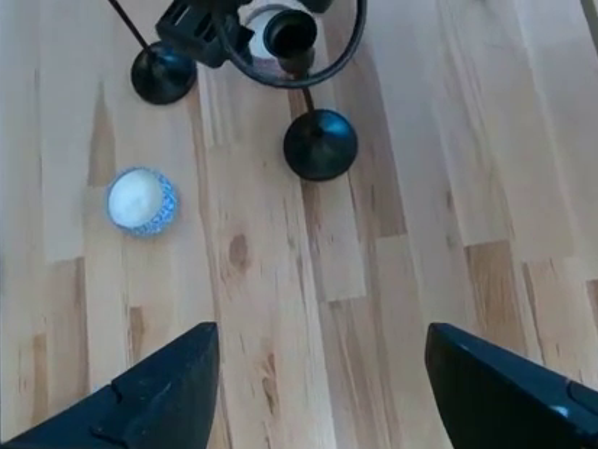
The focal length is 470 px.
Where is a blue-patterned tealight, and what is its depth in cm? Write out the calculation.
Pixel: (141, 191)
Opposite edges: (113, 182), (171, 221)
Size in pixels = √((171 - 113)² + (221 - 182)²) = 70 px
Physical size ≈ 6.5 cm
Depth = focal length × physical size / size in pixels = 470 × 6.5 / 70 = 43.6 cm
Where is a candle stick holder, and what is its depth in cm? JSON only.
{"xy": [164, 71], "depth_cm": 46.3}
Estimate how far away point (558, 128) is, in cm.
41.3
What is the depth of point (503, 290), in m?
0.398
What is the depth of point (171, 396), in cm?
7.3
